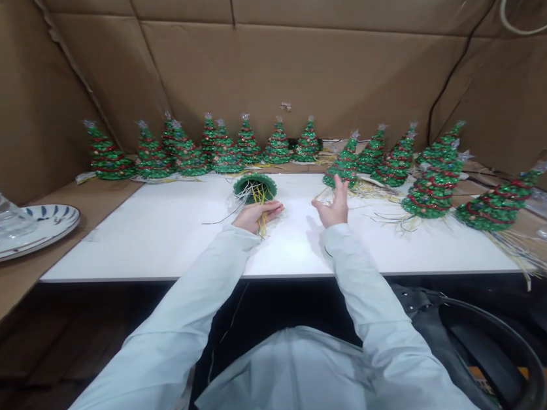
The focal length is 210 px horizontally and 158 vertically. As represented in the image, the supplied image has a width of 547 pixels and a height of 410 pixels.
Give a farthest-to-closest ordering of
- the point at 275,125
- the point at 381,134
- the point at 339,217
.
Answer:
the point at 275,125 → the point at 381,134 → the point at 339,217

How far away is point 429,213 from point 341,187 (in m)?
0.252

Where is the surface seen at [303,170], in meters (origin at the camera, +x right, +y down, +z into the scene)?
(0.102, -0.157, 0.688)

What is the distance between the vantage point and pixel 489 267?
1.117 feet

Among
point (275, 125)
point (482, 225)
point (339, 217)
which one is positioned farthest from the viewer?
point (275, 125)

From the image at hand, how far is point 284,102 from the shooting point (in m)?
0.651

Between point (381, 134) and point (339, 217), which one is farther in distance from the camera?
point (381, 134)

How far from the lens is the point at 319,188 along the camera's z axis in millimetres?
585

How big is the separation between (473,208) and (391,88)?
0.548 metres

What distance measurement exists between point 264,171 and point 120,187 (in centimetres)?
40.1

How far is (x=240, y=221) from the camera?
38.8cm

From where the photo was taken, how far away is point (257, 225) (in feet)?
1.364

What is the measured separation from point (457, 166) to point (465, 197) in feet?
0.779

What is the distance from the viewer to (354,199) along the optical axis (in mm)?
534

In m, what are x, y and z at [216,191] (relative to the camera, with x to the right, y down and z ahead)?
(-0.151, -0.049, 0.572)

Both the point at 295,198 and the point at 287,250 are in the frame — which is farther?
the point at 295,198

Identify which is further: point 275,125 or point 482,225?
point 275,125

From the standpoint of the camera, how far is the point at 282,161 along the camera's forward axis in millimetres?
730

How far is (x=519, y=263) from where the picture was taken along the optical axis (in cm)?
34.5

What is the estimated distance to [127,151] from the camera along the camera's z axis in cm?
78.3

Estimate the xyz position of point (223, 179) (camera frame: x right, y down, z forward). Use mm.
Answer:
(-149, -103, 638)

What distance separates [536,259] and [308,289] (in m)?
0.498

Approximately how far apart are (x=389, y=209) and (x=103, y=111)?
92.4 cm
